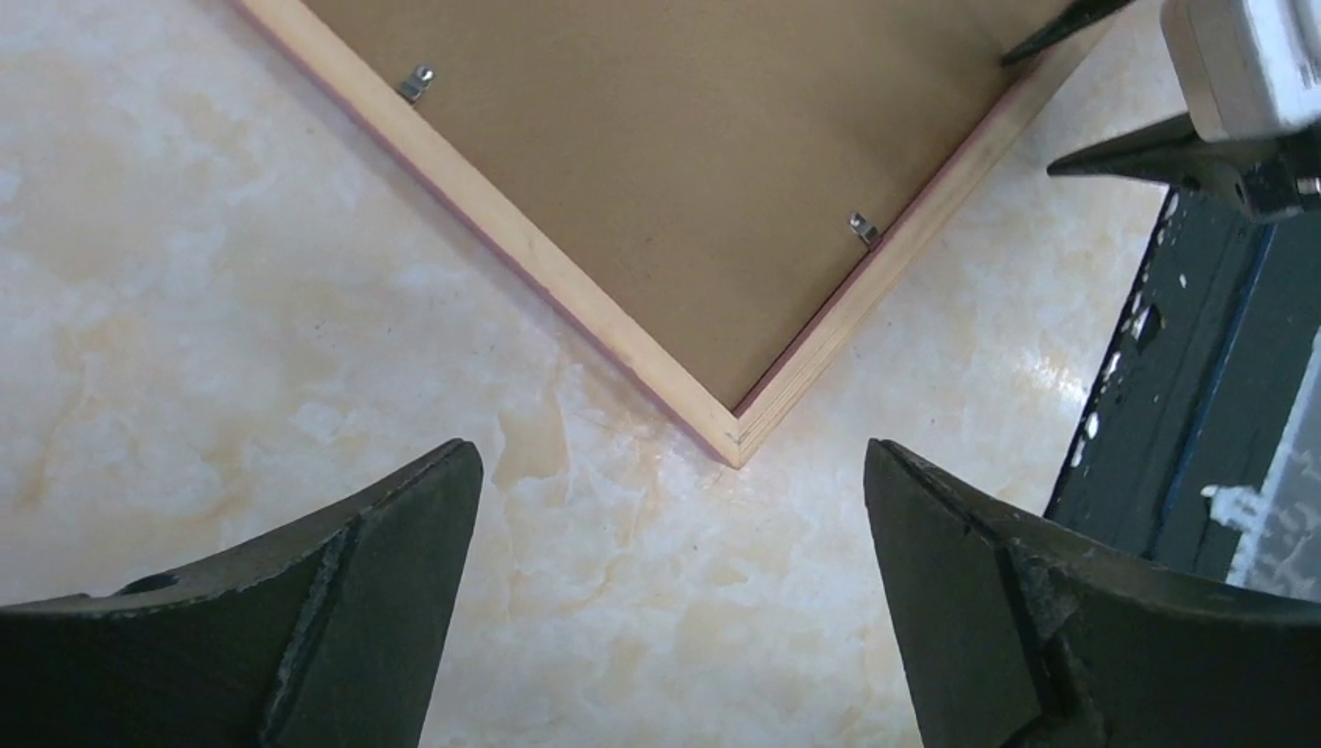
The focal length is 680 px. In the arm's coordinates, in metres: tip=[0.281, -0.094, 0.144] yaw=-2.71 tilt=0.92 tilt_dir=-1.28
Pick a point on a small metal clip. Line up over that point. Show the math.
Small metal clip: pixel (415, 84)
Where the gripper would land: (611, 431)
Error right in the picture: about -0.078 m
Error up in the picture: about 0.132 m
Picture right, in the arm's axes = (cos(yaw), sin(yaw)) = (cos(-2.71), sin(-2.71)) = (-0.908, -0.418)
Picture up, in the arm's axes = (-sin(yaw), cos(yaw)) = (0.418, -0.908)
Move = error right * picture right + error up * picture up = -0.078 * (-0.908, -0.418) + 0.132 * (0.418, -0.908) = (0.126, -0.087) m
Target = tip + move = (0.281, -0.094) + (0.126, -0.087) = (0.407, -0.181) m
Distance to move = sqrt(0.126^2 + (-0.087)^2) = 0.153 m
Lined up already (within 0.02 m)? 0.153 >= 0.02, so no
